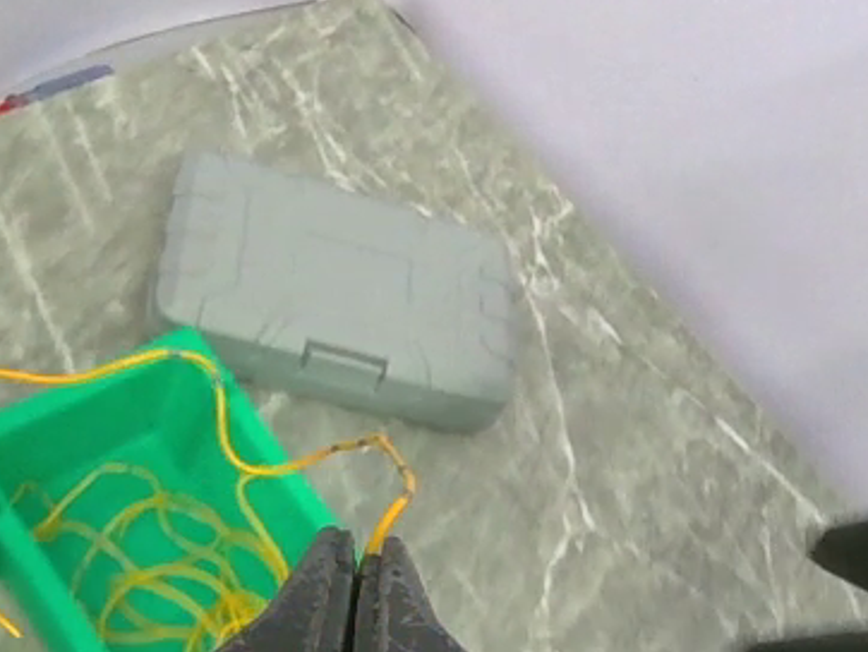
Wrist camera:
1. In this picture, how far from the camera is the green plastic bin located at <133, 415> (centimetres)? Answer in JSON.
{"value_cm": 47.6}
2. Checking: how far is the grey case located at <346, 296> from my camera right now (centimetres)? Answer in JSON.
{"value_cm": 54.2}
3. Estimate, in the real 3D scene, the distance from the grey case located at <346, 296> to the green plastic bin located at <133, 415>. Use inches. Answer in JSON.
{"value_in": 5.2}
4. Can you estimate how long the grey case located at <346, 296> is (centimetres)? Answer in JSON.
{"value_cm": 19.4}
